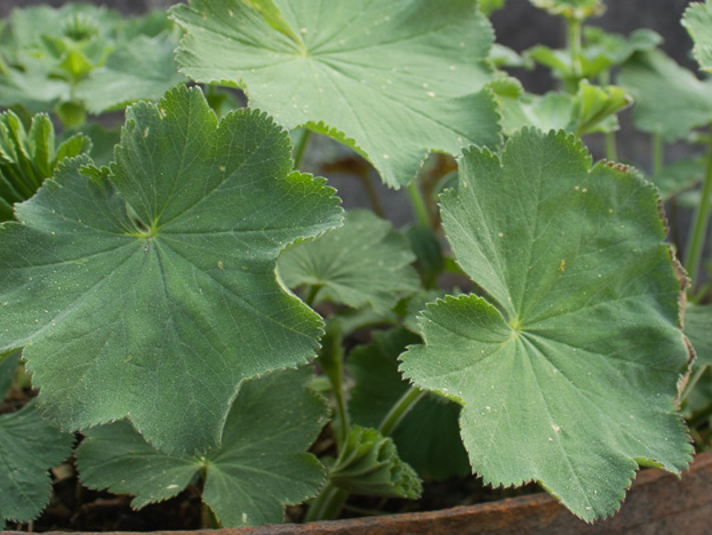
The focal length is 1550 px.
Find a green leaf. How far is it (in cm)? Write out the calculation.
Location: (558, 323)
Edge pixels: (534, 131), (584, 519)
Apparent size = √((584 − 534)² + (519 − 131)²) = 391 px
Real size ≈ 11.4 cm
Depth = focal length × real size ÷ apparent size = 1550 × 11.4 ÷ 391 = 45.2 cm
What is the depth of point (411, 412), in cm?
50.9
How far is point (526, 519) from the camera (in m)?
0.437
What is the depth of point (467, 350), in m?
0.438
